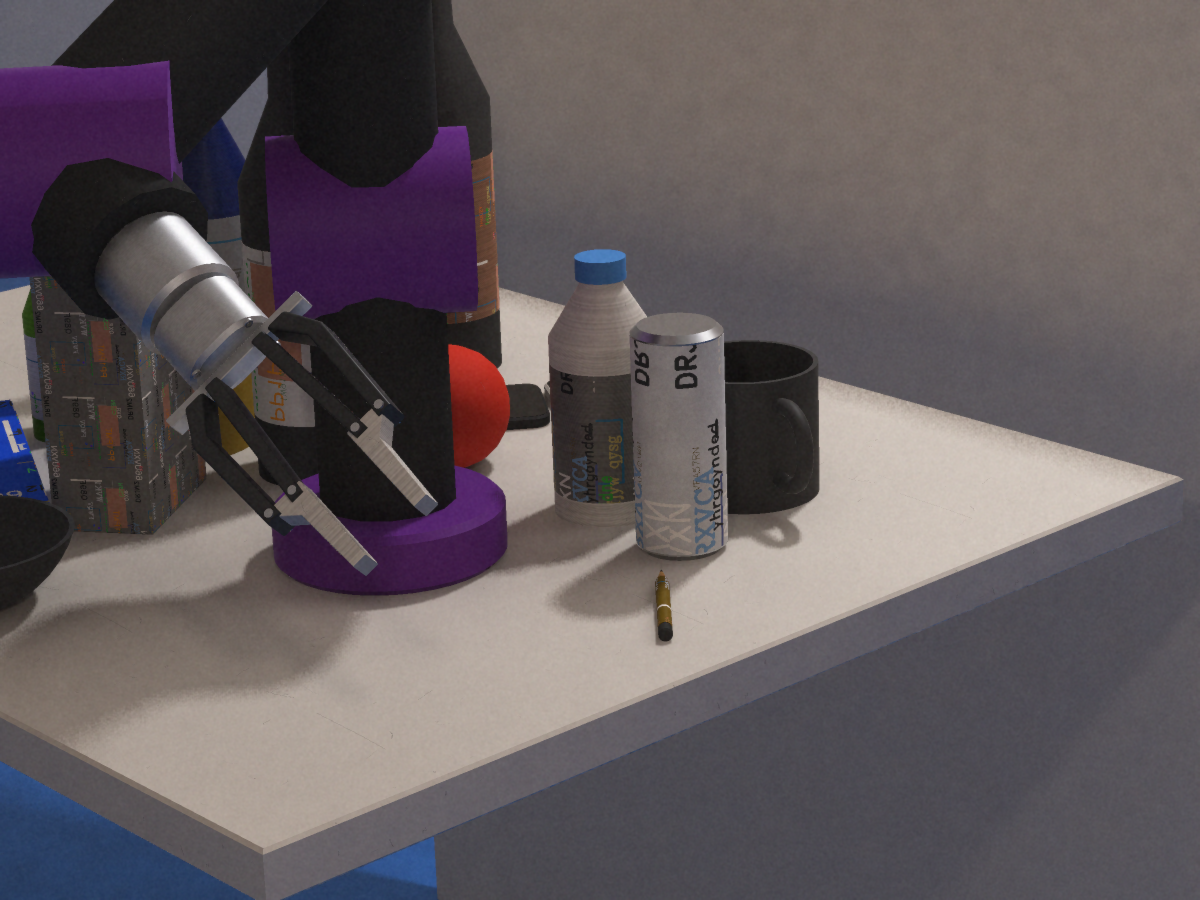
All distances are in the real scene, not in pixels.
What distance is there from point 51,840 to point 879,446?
4.271 feet

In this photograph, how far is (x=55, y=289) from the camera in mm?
1758

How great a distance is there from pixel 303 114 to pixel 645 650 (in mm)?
344

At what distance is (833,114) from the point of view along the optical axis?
2.167 meters

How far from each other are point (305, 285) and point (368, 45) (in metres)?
0.135

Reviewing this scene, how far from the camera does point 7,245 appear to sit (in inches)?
57.78

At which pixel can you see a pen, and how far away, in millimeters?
(663, 608), 1641 millimeters

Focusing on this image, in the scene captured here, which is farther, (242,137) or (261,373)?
(242,137)

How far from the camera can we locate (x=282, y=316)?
4.649 ft

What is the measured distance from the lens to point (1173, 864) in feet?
6.898

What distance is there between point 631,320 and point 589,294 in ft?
0.094

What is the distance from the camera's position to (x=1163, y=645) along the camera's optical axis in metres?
2.060

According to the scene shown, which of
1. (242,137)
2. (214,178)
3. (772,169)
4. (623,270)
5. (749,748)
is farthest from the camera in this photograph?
(242,137)

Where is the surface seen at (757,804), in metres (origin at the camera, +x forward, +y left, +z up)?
(2.418, -0.125, -0.282)

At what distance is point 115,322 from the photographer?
1757 mm

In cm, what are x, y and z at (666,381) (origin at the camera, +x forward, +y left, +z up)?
(169.1, -3.7, 3.8)

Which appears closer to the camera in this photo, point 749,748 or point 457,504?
point 457,504

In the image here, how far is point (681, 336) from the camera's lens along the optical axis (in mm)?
1685
